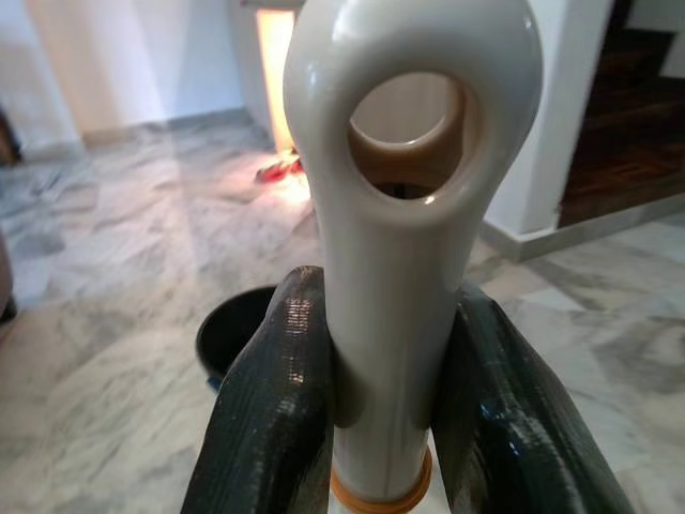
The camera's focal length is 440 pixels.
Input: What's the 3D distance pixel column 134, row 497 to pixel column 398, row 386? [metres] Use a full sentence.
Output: Pixel column 398, row 386 lies at a distance from pixel column 134, row 497 of about 1.007 m.
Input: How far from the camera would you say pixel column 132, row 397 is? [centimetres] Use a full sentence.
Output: In camera coordinates, pixel column 132, row 397 has a depth of 104.9 cm.
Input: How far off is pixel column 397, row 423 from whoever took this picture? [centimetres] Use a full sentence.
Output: From the viewpoint of this photo, pixel column 397, row 423 is 7.7 cm away.
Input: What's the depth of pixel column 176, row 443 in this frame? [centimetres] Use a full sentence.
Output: Pixel column 176, row 443 is at a depth of 94.4 cm.
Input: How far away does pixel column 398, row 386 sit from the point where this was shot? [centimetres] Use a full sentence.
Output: The z-distance from the camera to pixel column 398, row 386 is 7.0 cm.
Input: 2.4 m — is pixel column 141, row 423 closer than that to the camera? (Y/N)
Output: Y
